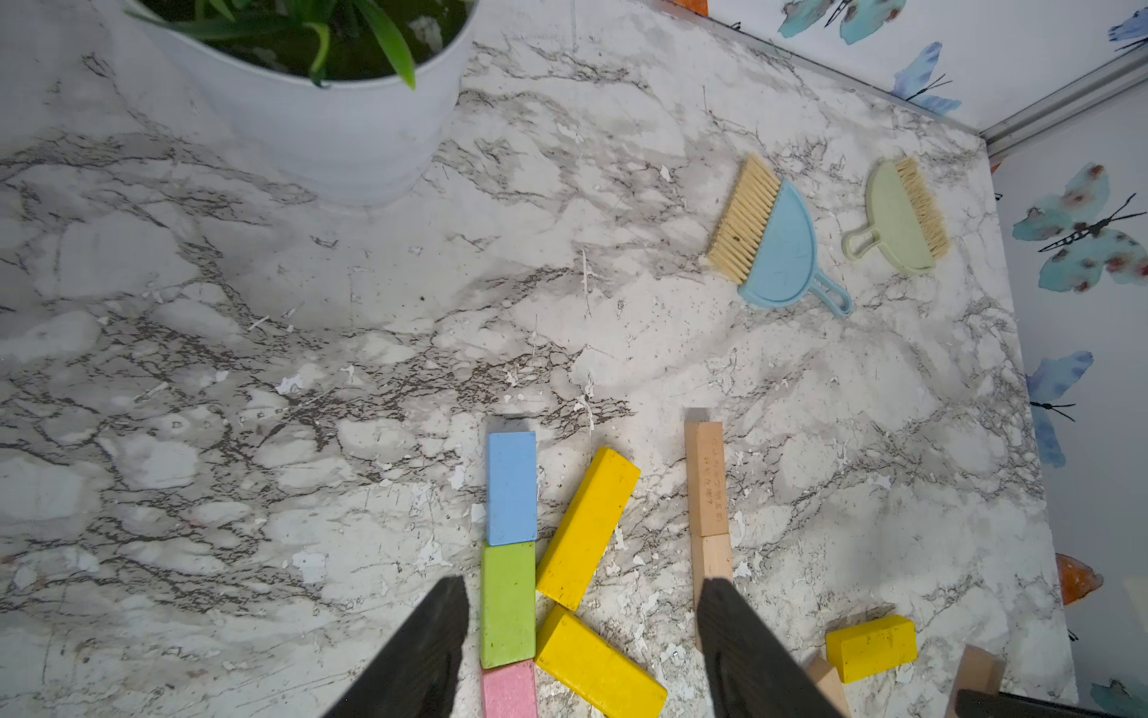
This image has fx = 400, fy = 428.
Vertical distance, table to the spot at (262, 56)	11.4 cm.
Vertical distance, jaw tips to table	16.3 cm.
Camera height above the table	25.7 cm.
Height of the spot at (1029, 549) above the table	0.0 cm.
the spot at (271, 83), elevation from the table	11.4 cm.
